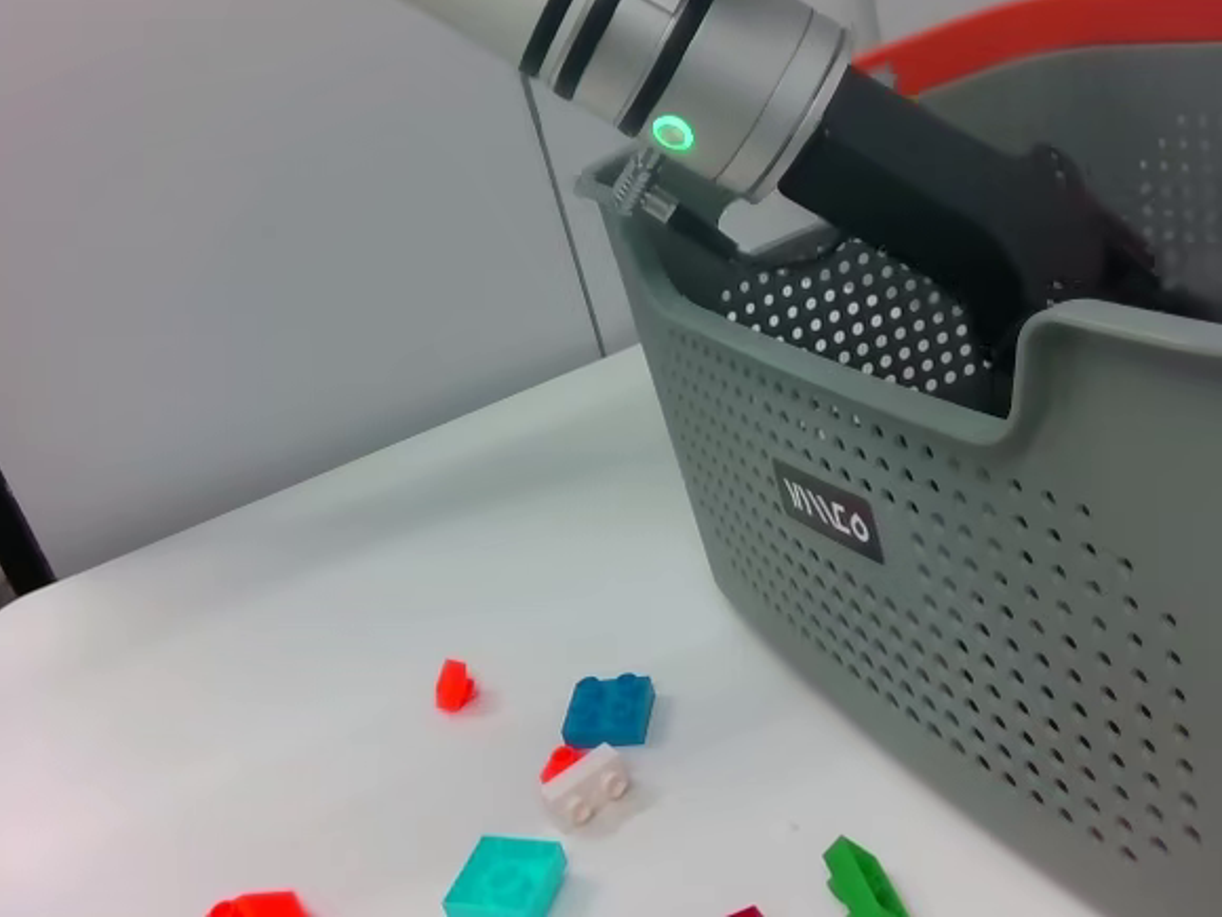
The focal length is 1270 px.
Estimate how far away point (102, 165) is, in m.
0.755
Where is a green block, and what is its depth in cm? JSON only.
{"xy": [858, 880], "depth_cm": 38.2}
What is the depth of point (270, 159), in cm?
78.3
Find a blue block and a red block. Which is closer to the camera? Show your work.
Blue block: at (612, 711), depth ≈ 49.1 cm
Red block: at (456, 690), depth ≈ 54.0 cm
Compare the depths: 49.1 < 54.0
Closer to the camera: blue block
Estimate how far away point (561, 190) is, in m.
0.847
